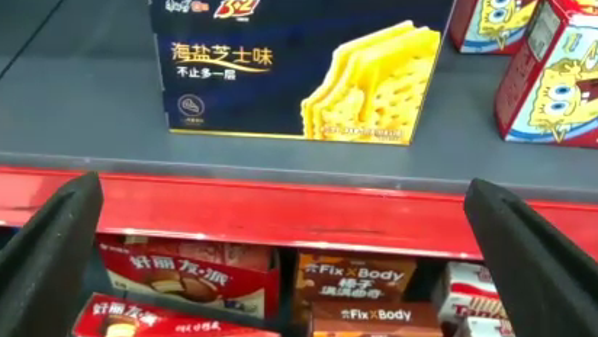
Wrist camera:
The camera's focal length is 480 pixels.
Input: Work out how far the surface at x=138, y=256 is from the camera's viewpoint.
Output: It's about 59 cm away.
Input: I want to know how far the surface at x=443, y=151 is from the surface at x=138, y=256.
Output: Best guess: 42 cm.
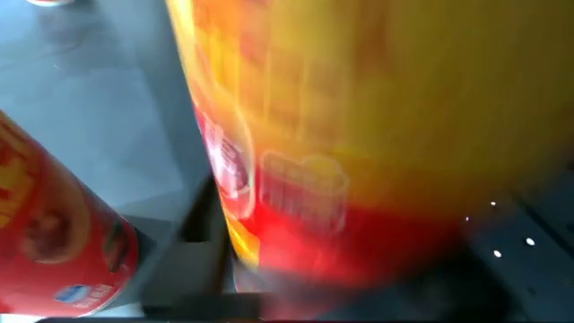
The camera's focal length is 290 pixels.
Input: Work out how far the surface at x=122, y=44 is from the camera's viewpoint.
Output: It's about 30 cm away.
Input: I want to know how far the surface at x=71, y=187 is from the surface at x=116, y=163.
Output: Best guess: 11 cm.
